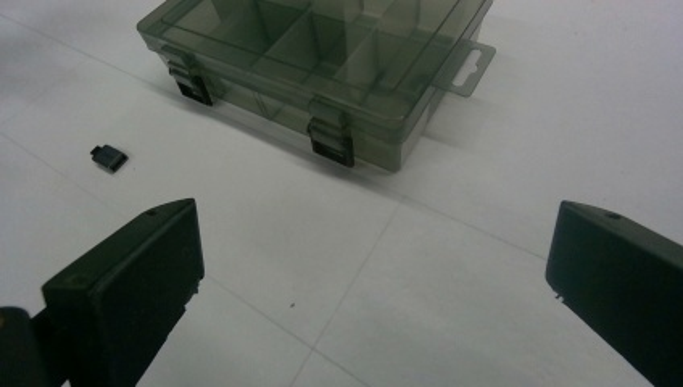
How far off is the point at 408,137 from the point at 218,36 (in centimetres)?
14.7

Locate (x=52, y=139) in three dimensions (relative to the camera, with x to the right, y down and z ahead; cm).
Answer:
(-21.5, -4.0, 25.9)

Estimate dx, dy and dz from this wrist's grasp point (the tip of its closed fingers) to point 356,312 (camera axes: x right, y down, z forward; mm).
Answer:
(-1, 52, 59)

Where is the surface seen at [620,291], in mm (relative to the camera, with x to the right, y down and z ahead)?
(58, 20, 72)

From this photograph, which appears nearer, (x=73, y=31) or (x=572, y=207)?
(x=572, y=207)

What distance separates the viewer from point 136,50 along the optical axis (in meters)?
0.301

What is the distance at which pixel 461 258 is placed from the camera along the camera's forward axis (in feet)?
0.583

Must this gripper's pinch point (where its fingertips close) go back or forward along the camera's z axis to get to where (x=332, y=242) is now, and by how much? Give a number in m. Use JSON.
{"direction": "forward", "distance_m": 0.078}

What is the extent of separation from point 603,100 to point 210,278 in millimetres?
256

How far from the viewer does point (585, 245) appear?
7.9cm

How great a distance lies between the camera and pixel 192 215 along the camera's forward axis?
0.279ft

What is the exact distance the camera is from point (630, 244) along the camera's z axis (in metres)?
0.069

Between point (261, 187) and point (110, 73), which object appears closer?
point (261, 187)

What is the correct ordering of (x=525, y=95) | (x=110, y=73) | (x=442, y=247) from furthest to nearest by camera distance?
(x=110, y=73) > (x=525, y=95) > (x=442, y=247)

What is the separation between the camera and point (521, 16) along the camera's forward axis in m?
0.263

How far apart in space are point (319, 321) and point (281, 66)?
137 mm

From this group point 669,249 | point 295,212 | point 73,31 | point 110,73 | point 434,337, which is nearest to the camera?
point 669,249

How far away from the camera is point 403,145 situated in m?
0.185

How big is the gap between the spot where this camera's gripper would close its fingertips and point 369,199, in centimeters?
8.9

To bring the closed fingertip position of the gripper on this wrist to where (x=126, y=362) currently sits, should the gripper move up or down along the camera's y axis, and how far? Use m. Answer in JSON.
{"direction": "down", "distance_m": 0.024}

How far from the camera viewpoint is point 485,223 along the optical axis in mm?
185

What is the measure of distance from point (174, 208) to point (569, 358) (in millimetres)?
168

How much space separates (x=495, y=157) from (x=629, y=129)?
8.0cm

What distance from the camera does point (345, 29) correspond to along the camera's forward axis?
8.66 inches

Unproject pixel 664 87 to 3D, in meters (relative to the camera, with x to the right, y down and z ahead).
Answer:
(0.199, -0.065, 0.214)

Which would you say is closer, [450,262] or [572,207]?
[572,207]
